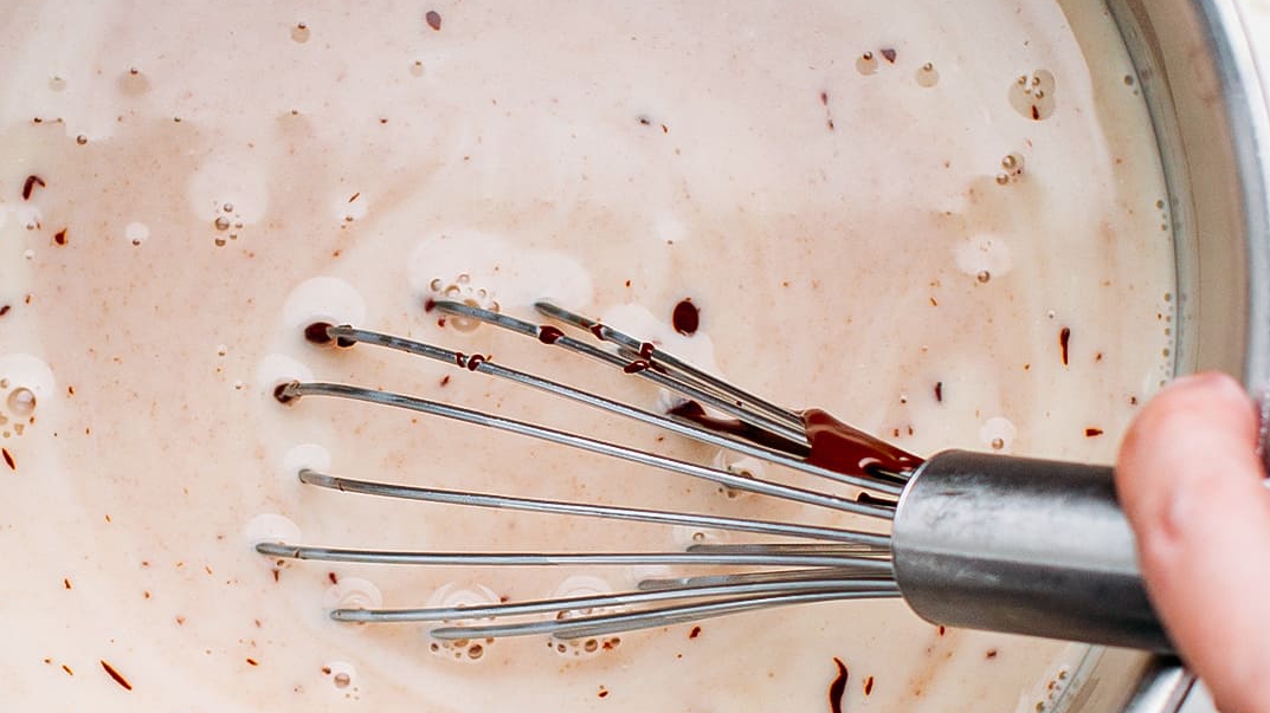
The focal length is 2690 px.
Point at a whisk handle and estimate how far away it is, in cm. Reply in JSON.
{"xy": [1022, 551], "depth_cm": 31.3}
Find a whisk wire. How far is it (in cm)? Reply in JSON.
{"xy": [649, 600], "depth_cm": 37.9}
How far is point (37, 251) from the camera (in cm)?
38.7
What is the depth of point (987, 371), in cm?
38.2
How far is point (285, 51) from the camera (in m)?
0.391
